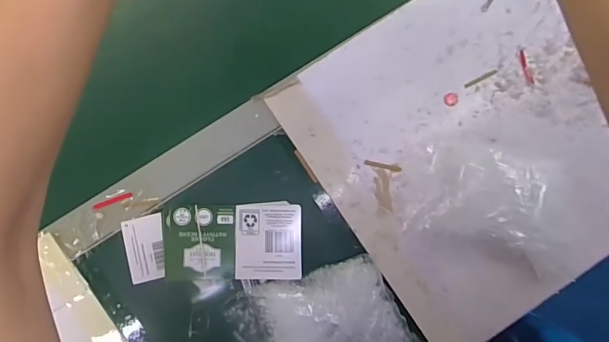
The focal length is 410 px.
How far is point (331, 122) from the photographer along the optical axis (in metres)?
0.440

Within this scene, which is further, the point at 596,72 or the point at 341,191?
the point at 341,191

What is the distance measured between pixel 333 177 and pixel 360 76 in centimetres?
11.4

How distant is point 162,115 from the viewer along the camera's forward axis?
1.519 ft

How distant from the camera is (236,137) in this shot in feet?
1.378

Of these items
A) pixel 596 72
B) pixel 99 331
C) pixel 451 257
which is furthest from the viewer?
pixel 451 257

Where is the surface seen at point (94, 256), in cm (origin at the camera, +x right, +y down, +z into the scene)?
(-20.7, 8.4, 38.3)

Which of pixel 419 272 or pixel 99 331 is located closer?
pixel 99 331

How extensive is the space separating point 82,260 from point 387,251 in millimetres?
306

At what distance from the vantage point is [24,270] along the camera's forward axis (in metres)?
0.186

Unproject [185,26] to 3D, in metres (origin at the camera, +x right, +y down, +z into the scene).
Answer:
(-0.129, -0.154, 0.442)

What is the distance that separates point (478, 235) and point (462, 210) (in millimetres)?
29

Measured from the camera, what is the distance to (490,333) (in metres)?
0.424

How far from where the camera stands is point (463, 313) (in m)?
0.424

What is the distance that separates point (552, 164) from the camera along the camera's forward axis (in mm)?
457

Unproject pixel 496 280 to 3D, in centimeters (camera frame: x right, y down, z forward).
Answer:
(19.1, 11.0, 42.2)

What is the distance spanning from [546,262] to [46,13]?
1.475ft

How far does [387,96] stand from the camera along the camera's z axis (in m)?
0.453

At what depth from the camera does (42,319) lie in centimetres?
18.7

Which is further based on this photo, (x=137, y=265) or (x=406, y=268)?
(x=406, y=268)

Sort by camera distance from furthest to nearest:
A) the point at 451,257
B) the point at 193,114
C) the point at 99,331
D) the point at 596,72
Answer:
the point at 193,114 → the point at 451,257 → the point at 99,331 → the point at 596,72

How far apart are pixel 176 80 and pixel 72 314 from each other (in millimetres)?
267

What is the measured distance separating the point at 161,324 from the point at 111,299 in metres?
0.055
